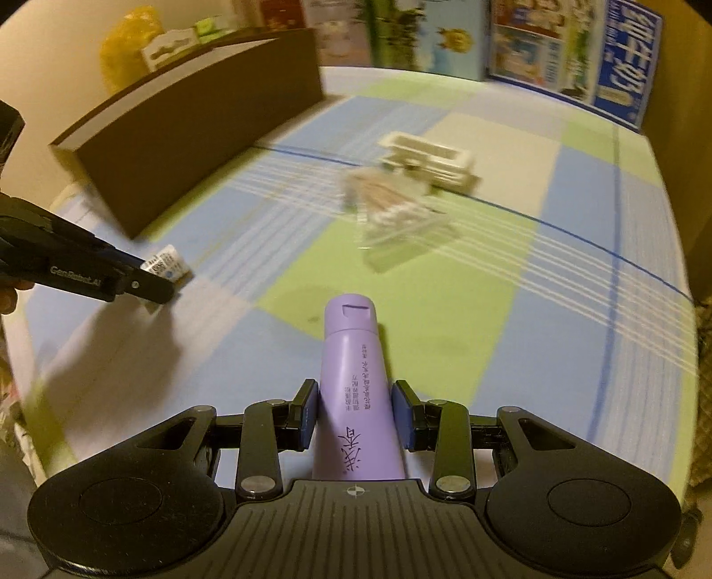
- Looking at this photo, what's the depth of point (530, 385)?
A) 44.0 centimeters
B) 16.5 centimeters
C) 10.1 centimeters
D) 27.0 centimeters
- B) 16.5 centimeters
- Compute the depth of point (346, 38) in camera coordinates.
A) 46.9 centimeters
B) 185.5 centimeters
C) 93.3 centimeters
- A) 46.9 centimeters
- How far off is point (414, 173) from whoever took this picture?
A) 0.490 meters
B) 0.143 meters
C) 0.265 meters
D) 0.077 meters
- C) 0.265 meters
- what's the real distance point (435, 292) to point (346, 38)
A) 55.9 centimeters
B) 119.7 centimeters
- A) 55.9 centimeters
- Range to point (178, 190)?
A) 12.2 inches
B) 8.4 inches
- A) 12.2 inches
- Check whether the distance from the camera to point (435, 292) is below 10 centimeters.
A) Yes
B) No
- B) No
